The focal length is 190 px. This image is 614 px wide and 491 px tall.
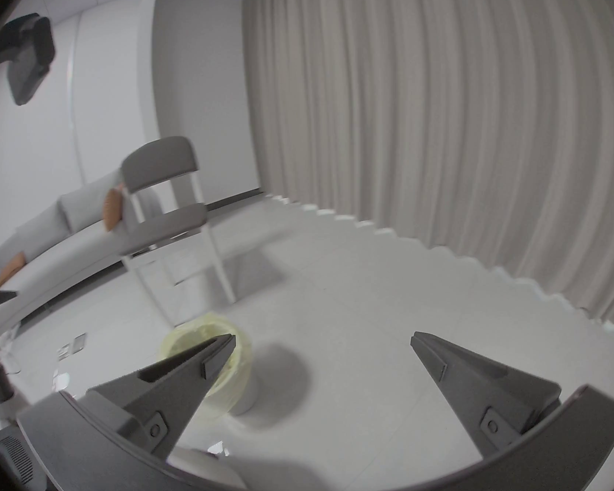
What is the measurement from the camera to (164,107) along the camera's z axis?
1.502 metres

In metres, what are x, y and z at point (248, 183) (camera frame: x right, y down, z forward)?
(-0.794, -0.831, 2.458)

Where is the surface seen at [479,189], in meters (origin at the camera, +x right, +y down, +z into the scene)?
(0.813, -0.267, 0.669)

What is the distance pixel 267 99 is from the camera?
1.688 metres

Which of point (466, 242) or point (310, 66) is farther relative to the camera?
point (310, 66)

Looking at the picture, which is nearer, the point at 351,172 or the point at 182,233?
the point at 182,233

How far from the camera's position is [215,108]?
1821 millimetres

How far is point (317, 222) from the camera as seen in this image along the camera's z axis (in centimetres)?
156.9

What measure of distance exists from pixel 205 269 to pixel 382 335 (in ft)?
3.571

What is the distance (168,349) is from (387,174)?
1338mm

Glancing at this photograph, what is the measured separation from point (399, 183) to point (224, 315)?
1.212 meters

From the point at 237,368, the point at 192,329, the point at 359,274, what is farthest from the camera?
the point at 359,274

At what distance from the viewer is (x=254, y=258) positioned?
1.201 metres

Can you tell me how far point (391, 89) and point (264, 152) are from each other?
1.625m

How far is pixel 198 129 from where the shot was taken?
1.824m

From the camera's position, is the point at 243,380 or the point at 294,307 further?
the point at 294,307

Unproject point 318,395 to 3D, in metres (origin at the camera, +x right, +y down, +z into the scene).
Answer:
(0.028, 0.463, 0.494)

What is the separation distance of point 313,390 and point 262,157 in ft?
7.738

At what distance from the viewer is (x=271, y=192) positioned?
2363 mm

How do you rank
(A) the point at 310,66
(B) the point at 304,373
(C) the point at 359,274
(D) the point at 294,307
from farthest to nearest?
(A) the point at 310,66, (C) the point at 359,274, (D) the point at 294,307, (B) the point at 304,373

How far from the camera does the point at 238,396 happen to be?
37.9 cm

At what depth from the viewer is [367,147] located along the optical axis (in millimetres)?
1153

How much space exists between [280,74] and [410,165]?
1482 millimetres
